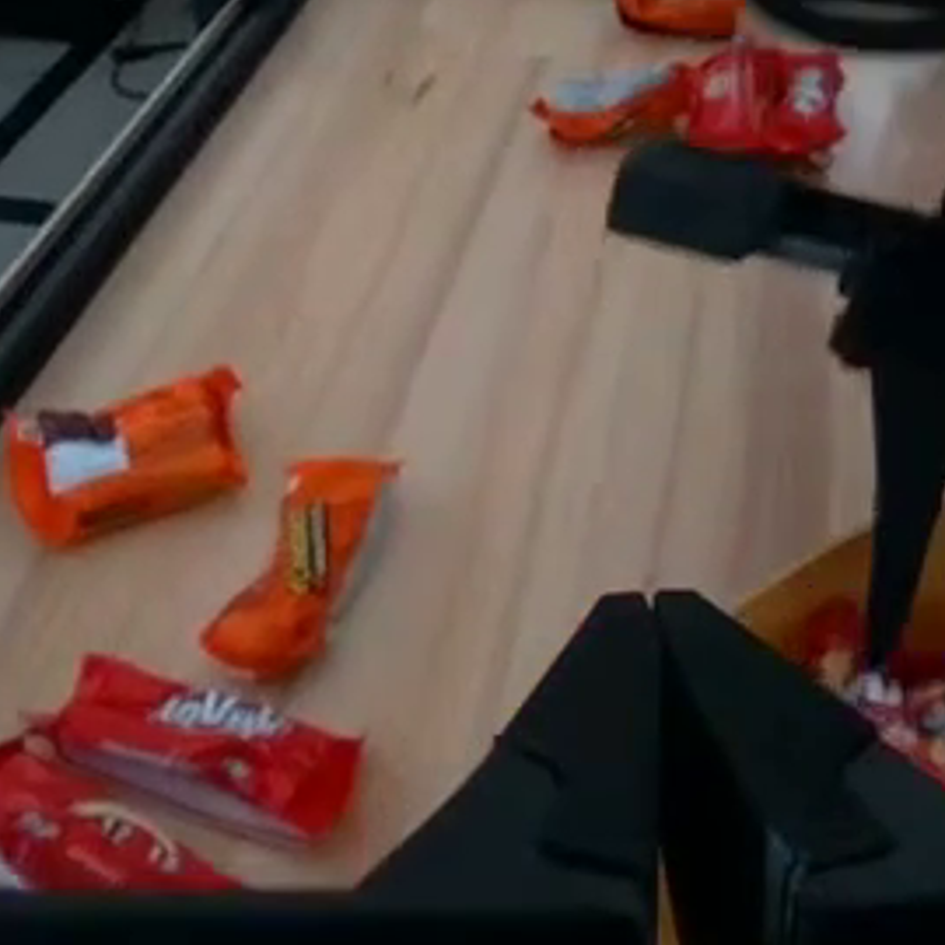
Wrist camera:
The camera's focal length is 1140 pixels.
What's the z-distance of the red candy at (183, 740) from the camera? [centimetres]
It's 28.7 centimetres away.
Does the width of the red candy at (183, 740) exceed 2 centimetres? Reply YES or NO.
YES
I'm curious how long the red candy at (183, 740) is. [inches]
Around 3.1 inches, longest side.
